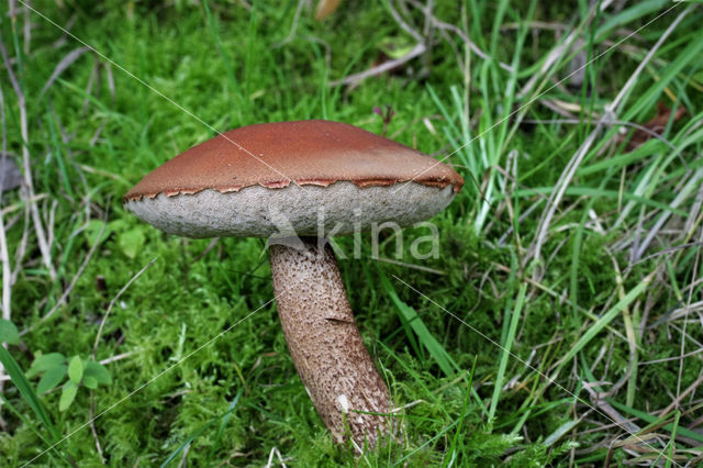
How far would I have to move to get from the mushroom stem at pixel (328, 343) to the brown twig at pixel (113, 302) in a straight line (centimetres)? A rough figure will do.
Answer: 12 cm.
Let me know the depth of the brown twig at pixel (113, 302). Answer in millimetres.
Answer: 309 mm.
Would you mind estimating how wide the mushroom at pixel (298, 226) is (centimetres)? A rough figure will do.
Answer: 11 cm.
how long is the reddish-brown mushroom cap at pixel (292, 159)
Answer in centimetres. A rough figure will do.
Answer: 11 cm.
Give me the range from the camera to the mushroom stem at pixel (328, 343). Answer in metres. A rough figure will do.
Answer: 0.25 m.
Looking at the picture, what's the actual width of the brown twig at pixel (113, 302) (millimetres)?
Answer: 2 mm.
